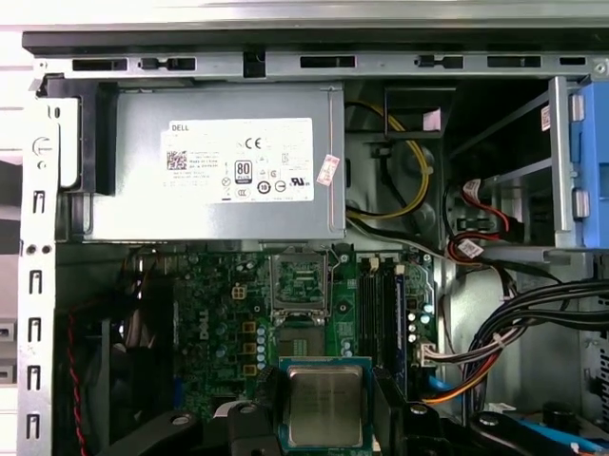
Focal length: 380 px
Prompt: In this photo, does the grey power-supply box located at <210, 161> lie less than 100 millimetres from the point the shot was taken from? Answer yes or no.
Response: no

Prompt: What is the depth value of the spot at <221, 72>? Measure in millimetres. Reply in plain English.
Response: The camera sees the spot at <221, 72> at a depth of 183 millimetres.

Prompt: how far between the cpu located at <324, 404> and the grey power-supply box located at <210, 161>
Measure in millimetres. Reply in plain English.
Response: The distance from the cpu located at <324, 404> to the grey power-supply box located at <210, 161> is 125 millimetres.

Prompt: Which sits in front relative to the camera, the spot at <56, 365> or the cpu located at <324, 404>? Reply in plain English.
Response: In the comparison between the spot at <56, 365> and the cpu located at <324, 404>, the closer to the camera is the cpu located at <324, 404>.

Prompt: Along the viewing direction, how far away is the spot at <82, 59>? Measure in millimetres. Reply in plain English.
Response: The camera sees the spot at <82, 59> at a depth of 183 millimetres.

Prompt: Compute the depth of the spot at <323, 174> in camera coordinates. Measure in millimetres. Reply in plain English.
Response: The z-distance from the camera to the spot at <323, 174> is 191 millimetres.

Prompt: What distance separates the spot at <349, 285> from the camera? Measure in millimetres. Reply in plain English.
Response: The distance between the lens and the spot at <349, 285> is 330 millimetres.

Prompt: For my depth test, please say which of the spot at <259, 273> and the spot at <242, 414> is the farther object. Reply in plain English.
Response: Depth comparison of the spot at <259, 273> and the spot at <242, 414>: the farther is the spot at <259, 273>.

